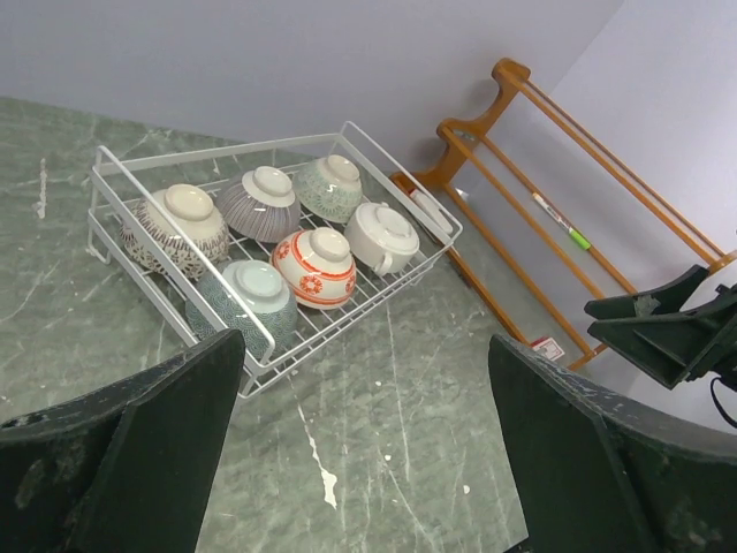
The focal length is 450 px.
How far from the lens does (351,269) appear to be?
553 millimetres

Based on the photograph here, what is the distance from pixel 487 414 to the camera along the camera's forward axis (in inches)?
24.70

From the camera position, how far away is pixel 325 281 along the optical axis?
20.59 inches

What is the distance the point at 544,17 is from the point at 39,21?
775 millimetres

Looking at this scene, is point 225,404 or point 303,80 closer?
point 225,404

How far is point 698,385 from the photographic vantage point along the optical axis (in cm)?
74.5

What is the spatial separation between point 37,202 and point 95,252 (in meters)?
0.091

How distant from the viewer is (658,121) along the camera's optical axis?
0.787 m

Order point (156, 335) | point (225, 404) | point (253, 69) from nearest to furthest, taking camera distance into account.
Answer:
point (225, 404) < point (156, 335) < point (253, 69)

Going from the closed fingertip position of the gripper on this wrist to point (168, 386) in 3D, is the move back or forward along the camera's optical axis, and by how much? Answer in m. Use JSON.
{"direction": "back", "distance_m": 0.054}

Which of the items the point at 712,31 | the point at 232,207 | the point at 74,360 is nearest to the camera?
the point at 74,360

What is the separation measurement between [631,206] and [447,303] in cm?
39.6

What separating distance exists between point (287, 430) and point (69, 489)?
1.390ft

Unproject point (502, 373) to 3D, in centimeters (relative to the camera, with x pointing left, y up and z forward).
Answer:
(-3.9, -2.7, 12.9)

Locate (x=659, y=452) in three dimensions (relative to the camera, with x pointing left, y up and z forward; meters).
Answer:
(-0.039, -0.023, 0.060)

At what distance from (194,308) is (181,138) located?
1.255 ft

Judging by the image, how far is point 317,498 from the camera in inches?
17.16

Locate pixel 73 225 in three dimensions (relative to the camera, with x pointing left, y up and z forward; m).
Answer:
(0.331, 0.061, 0.502)

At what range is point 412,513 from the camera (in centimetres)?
47.4

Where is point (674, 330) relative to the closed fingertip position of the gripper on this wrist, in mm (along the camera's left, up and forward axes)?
(-263, -25, 235)

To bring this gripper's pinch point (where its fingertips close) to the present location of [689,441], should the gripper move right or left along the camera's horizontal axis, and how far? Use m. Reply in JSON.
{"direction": "right", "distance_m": 0.045}

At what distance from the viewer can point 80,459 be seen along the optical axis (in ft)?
0.218

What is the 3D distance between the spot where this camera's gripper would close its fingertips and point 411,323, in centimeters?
53.5

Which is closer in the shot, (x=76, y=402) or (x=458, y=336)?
(x=76, y=402)

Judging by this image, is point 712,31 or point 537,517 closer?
point 537,517

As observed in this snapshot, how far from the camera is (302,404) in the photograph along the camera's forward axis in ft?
1.629

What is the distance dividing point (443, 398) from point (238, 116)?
548mm
